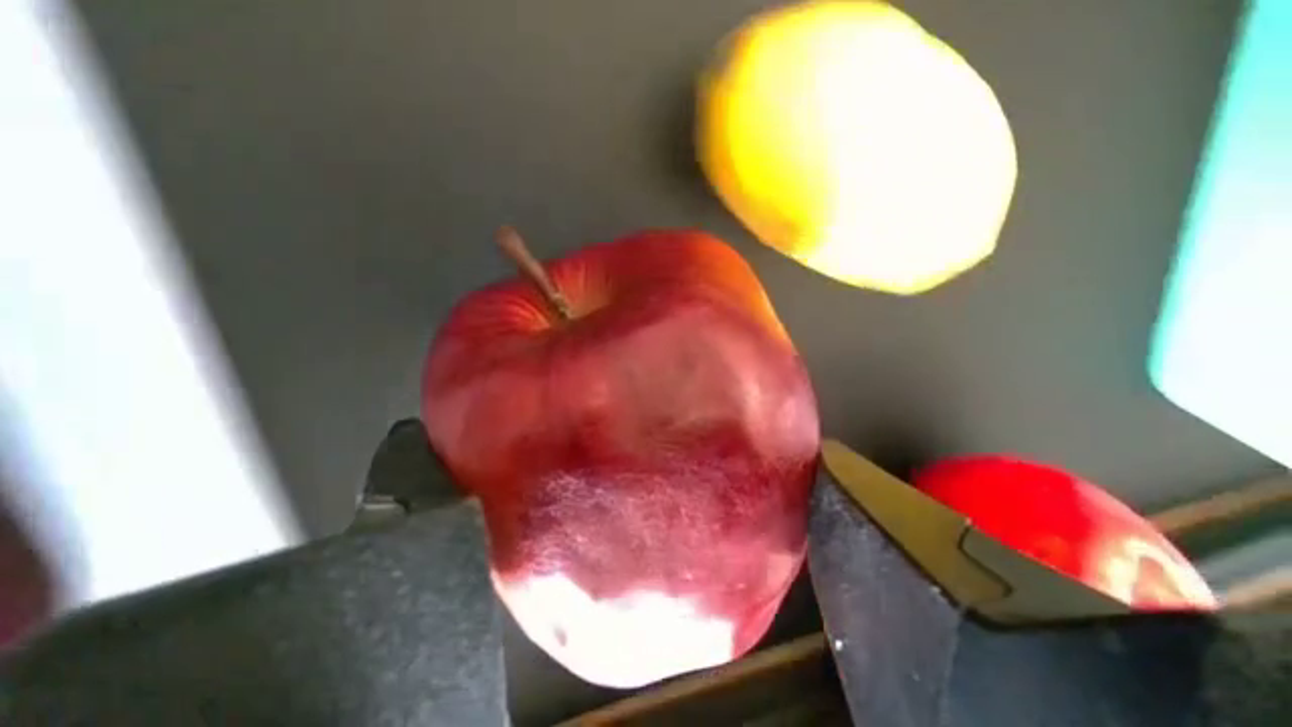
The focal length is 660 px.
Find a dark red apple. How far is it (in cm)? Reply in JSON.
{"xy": [628, 475], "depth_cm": 8.3}
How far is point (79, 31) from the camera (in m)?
0.12
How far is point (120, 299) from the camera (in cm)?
13.5
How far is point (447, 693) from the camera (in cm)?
7.3
